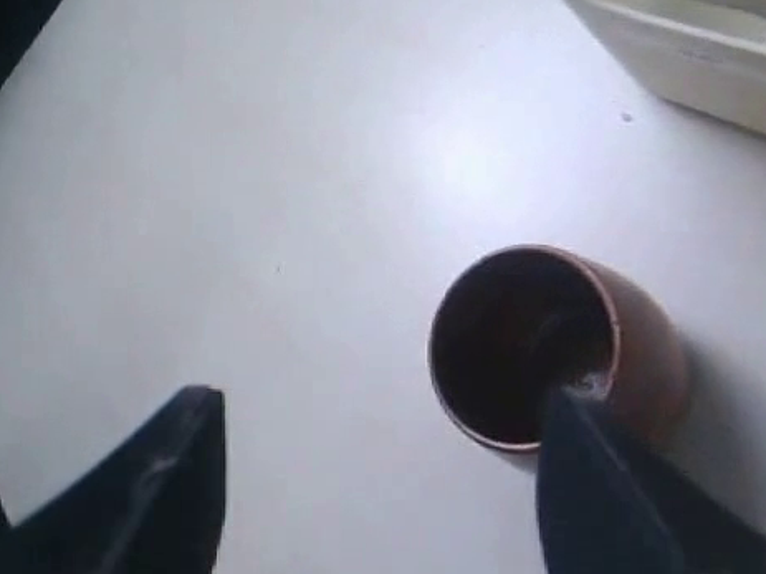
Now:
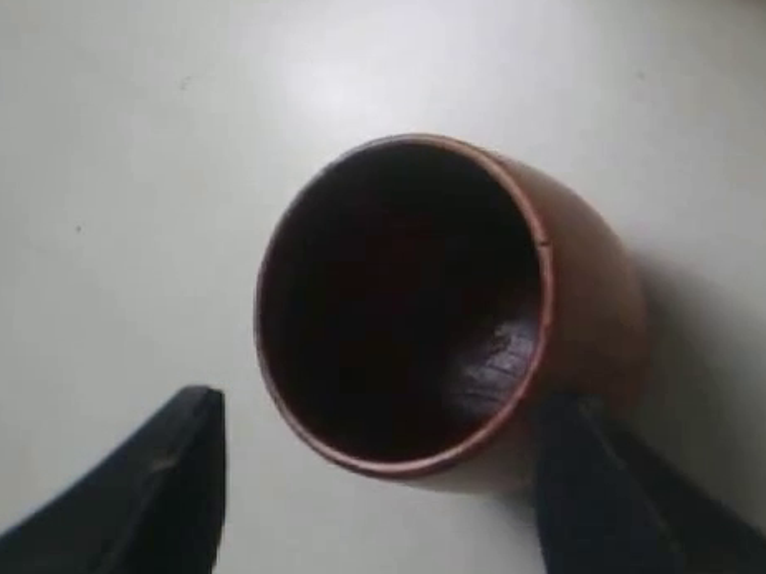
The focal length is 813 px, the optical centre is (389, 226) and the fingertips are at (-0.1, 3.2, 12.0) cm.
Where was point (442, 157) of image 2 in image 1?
[555, 262]
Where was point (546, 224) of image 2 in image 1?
[619, 311]
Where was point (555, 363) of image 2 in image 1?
[617, 396]
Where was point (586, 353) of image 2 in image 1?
[638, 395]
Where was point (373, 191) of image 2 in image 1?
[508, 276]
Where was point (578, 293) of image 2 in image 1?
[636, 359]
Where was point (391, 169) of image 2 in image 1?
[522, 265]
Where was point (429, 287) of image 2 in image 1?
[537, 343]
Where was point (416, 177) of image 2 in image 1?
[536, 272]
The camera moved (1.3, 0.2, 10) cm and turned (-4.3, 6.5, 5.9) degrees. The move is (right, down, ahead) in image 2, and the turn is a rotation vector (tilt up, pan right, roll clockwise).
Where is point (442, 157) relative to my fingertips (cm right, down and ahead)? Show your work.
In image 1: (555, 262)
Lens distortion: small
Corrected for the turn = (555, 262) rotated by (4.3, -6.5, -5.9) degrees = (460, 189)
Disparity in y = 189 - 157 = 32 px
Pixels from centre = 189 - 226 = -37 px
Depth = (focal length * move down - pixels from centre * move ahead) / disparity = (813 * 0.2 - (-37) * 10) / 32 = (162.6 - (-370)) / 32 = 532.6 / 32 = 16.6 cm
Right of the camera = (x - centre x) * depth / focal length = (442 - 389) * 16.6 / 813 = 1.1 cm
Down from the camera = (y - centre y) * depth / focal length = (157 - 226) * 16.6 / 813 = -1.4 cm
Offset = (right, down, depth) - fingertips = (1.1, -1.4, 16.6) - (-0.1, 3.2, 12.0) = (1.2, -4.6, 4.6) cm
Between the fingers? no
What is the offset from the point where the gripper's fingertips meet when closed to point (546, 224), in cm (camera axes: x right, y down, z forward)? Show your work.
In image 1: (619, 311)
Lens distortion: small, but the shift is too small to rely on once the turn is undone
Depth by eye: about 14.7 cm
Right of the camera = (x - centre x) * depth / focal length = (546 - 389) * 14.7 / 813 = 2.8 cm
Down from the camera = (y - centre y) * depth / focal length = (224 - 226) * 14.7 / 813 = 0.0 cm
Offset = (right, down, depth) - fingertips = (2.8, 0.0, 14.7) - (-0.1, 3.2, 12.0) = (2.9, -3.2, 2.7) cm
Between the fingers? no
